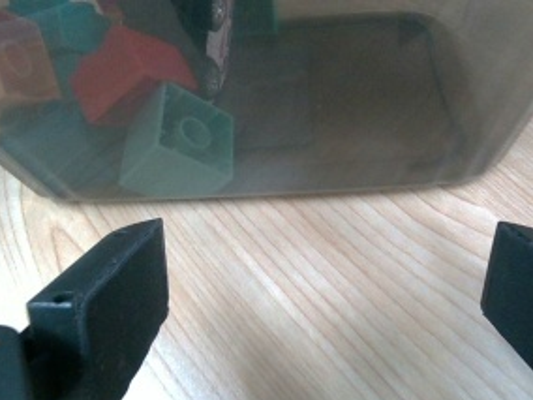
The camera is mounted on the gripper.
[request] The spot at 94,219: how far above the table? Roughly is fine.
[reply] Roughly 0 cm.
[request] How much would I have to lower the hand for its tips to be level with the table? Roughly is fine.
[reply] Roughly 3 cm.
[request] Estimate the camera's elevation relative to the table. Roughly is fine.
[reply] Roughly 13 cm.
